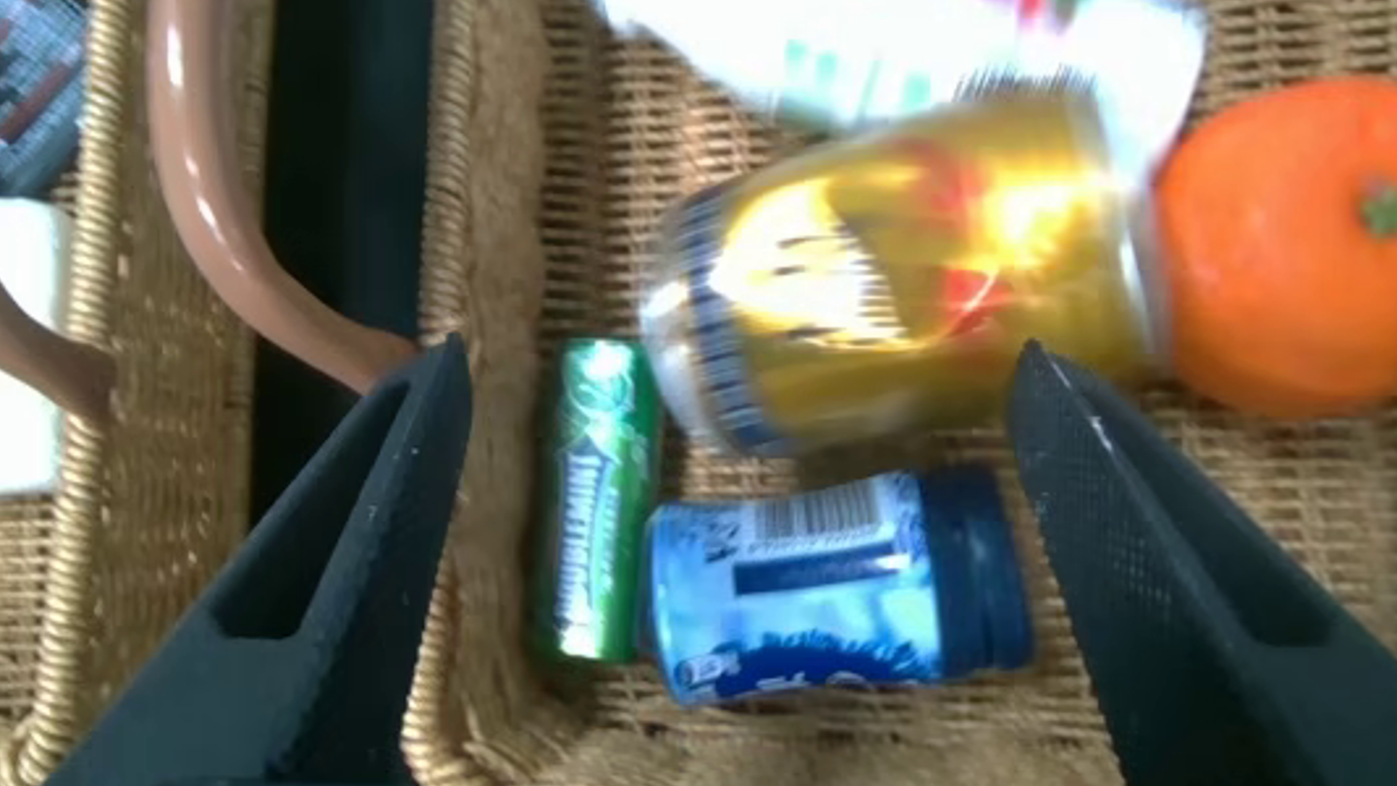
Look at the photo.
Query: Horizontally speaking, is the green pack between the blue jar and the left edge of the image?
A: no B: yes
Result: B
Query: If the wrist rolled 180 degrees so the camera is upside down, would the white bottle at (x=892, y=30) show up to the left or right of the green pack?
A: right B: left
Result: B
